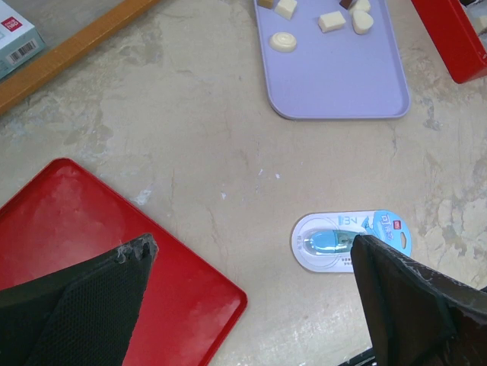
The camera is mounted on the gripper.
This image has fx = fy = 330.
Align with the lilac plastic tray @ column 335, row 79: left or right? right
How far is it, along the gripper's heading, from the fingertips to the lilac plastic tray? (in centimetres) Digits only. 34.2
